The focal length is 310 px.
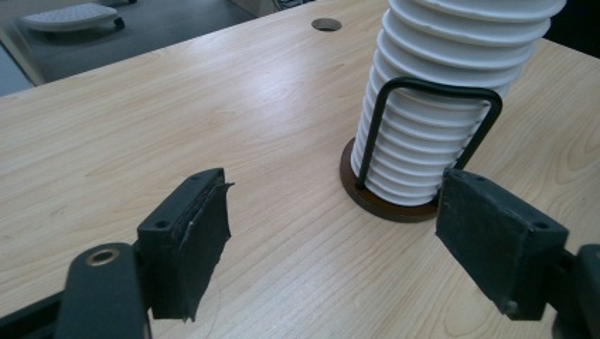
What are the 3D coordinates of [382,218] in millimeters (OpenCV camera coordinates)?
(70, 41, 261)

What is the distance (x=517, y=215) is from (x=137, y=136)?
336mm

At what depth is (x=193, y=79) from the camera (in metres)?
0.388

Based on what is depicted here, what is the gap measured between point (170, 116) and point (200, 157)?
0.249ft

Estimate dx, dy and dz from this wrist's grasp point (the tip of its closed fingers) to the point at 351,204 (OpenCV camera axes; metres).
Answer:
(0.036, 0.023, 0.158)

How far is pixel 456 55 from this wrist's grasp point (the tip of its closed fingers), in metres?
0.110

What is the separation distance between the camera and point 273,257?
0.237 metres

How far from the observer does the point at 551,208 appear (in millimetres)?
273

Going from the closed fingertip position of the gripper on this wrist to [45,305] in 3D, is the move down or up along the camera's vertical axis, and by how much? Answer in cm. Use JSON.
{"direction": "down", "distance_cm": 1.8}

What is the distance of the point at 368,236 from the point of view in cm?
25.0

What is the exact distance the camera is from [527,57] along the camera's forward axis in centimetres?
16.7

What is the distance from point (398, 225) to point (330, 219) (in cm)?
5.7

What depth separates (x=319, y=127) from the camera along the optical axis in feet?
1.099

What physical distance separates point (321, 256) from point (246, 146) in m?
0.138

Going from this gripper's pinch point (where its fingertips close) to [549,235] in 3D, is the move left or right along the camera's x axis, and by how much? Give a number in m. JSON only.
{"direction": "right", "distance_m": 0.043}

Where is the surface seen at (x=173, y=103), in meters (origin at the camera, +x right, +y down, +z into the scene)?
(-0.147, -0.077, 0.355)

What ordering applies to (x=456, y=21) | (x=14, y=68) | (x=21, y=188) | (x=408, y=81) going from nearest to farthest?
(x=456, y=21) < (x=408, y=81) < (x=21, y=188) < (x=14, y=68)

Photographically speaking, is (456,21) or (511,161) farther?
(511,161)

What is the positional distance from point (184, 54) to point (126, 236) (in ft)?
0.922

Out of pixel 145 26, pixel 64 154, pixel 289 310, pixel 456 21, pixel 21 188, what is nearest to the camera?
pixel 456 21

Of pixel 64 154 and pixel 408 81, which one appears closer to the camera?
pixel 408 81

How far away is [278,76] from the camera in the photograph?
1.303 feet

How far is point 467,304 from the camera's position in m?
0.217

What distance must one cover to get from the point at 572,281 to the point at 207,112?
339mm

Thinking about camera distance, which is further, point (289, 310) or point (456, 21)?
point (289, 310)

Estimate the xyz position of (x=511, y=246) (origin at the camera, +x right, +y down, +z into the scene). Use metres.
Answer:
(0.048, 0.018, 0.069)

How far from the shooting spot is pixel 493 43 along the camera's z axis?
151mm
